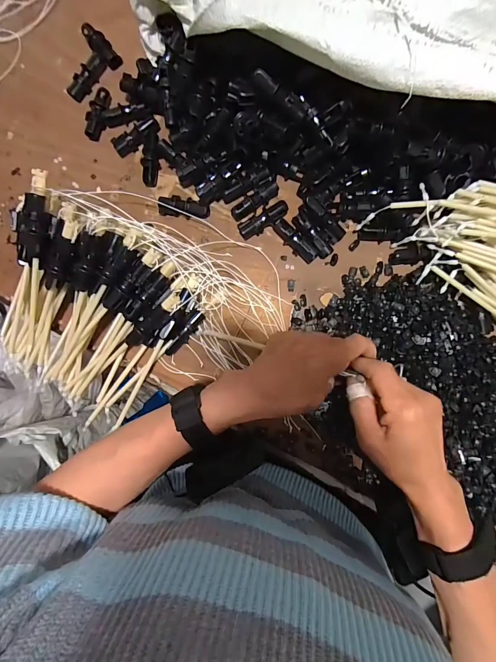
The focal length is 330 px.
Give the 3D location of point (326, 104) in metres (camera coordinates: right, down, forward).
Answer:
(0.084, -0.243, 0.357)

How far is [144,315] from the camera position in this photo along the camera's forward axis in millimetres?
387

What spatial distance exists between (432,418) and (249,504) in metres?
0.170

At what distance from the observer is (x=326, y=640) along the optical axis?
0.598 feet

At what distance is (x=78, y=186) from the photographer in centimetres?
45.8

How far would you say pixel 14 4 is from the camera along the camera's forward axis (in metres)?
0.475

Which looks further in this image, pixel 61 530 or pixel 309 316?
pixel 309 316

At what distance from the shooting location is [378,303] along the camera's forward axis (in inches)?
15.53

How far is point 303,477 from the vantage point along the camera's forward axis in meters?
0.386

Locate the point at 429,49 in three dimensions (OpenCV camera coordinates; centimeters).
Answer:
(15.2, -23.5, 27.8)

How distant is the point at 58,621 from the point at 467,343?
16.60 inches

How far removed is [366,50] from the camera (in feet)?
0.935

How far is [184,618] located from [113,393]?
0.917ft

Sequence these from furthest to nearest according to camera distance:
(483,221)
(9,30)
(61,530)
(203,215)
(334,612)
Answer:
1. (9,30)
2. (203,215)
3. (483,221)
4. (61,530)
5. (334,612)

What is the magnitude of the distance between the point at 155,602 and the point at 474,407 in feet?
1.155

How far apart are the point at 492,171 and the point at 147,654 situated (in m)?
0.490

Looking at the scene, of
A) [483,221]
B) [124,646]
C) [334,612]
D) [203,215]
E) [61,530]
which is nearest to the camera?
[124,646]

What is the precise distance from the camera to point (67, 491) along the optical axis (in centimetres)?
26.2

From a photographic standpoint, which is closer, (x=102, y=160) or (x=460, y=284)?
(x=460, y=284)

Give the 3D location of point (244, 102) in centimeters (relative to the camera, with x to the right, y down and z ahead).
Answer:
(-0.4, -26.1, 37.8)

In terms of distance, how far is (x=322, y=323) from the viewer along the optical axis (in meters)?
0.415

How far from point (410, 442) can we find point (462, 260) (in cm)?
23.0

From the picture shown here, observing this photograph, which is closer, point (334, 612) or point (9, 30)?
point (334, 612)
